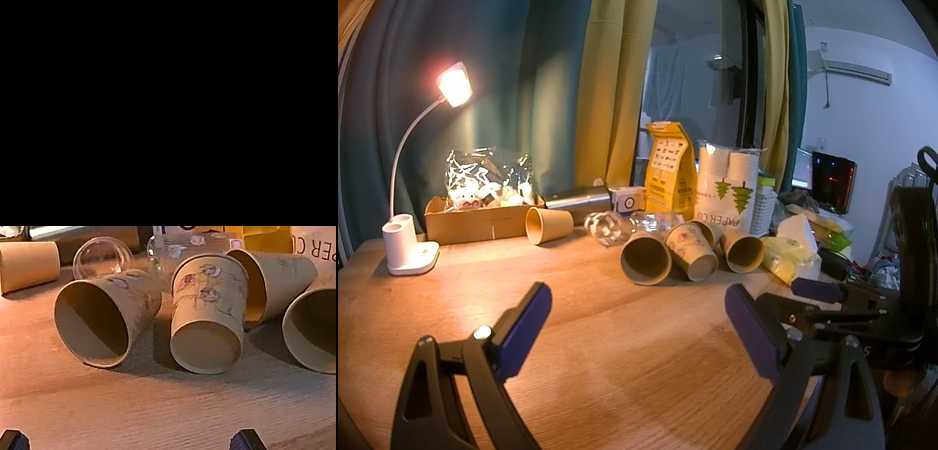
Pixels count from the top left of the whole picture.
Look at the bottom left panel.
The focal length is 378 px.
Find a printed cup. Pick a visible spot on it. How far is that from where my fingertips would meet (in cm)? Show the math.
Where the fingertips would meet: pixel (133, 440), depth ≈ 12.9 cm
Printed cup: pixel (208, 318), depth ≈ 26.3 cm
Ahead = object depth - fingertip depth = 26.3 - 12.9 = 13.4 cm
Right of the fingertips ≈ 5.5 cm
Down from the fingertips ≈ -5.0 cm
Distance = √(ahead² + right² + down²) = √(13.4² + 5.5² + (-5.0)²) = 15.3 cm
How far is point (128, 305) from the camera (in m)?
0.30
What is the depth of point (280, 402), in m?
0.25
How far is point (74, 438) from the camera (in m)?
0.25
